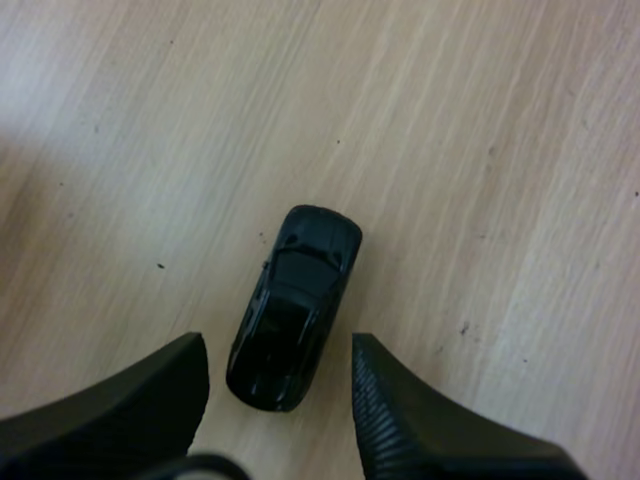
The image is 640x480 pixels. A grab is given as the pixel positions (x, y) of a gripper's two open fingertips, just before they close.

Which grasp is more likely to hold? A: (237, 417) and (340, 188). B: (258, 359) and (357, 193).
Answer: A

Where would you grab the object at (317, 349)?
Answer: [[231, 278], [366, 331]]

